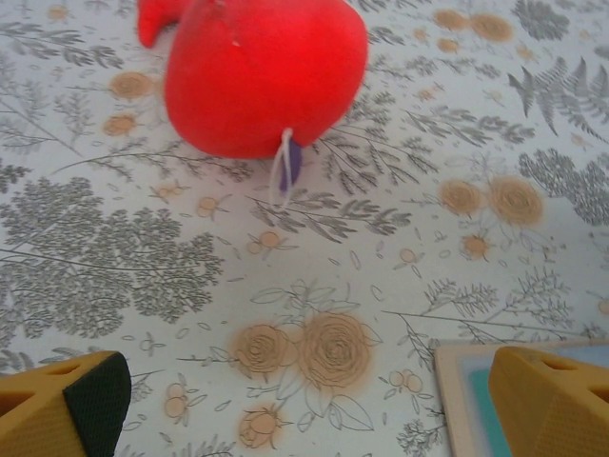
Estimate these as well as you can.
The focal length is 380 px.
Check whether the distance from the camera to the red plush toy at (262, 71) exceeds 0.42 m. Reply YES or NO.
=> NO
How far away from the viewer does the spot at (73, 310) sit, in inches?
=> ~8.3 in
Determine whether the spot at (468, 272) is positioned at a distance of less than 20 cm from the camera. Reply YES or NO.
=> NO
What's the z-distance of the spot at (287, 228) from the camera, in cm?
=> ~24.5 cm
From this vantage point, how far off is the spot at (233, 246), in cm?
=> ~23.6 cm
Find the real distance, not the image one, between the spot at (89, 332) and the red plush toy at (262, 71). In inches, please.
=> ~6.6 in
